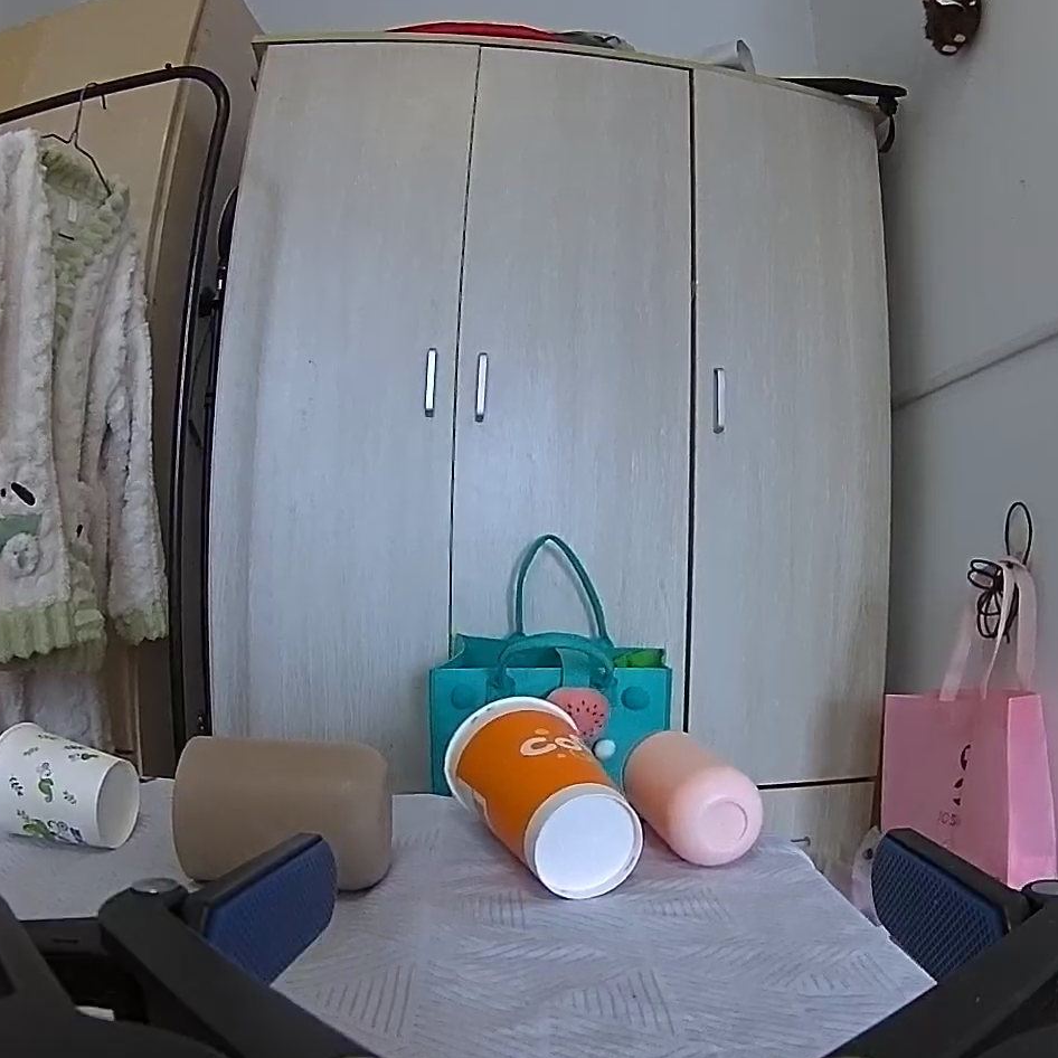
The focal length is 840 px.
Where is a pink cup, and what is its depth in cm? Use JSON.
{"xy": [699, 802], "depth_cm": 45.8}
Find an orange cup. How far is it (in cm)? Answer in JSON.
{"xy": [519, 762], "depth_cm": 45.3}
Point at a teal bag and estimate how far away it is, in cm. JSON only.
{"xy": [481, 671], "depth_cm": 99.7}
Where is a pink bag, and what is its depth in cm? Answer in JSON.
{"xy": [966, 757], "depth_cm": 98.7}
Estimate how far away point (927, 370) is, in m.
1.22
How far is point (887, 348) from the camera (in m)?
1.27
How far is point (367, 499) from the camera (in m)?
1.13
